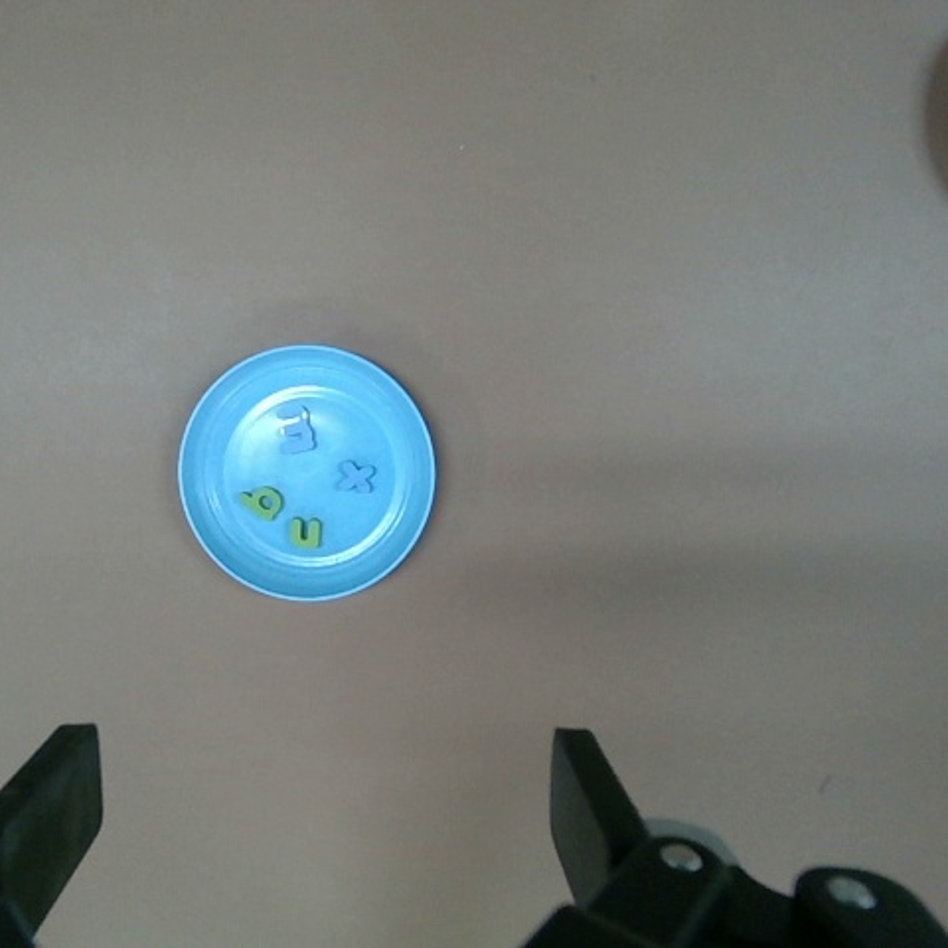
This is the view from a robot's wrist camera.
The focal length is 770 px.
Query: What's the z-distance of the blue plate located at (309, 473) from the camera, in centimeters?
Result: 61.4 centimeters
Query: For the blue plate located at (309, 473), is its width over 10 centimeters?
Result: yes
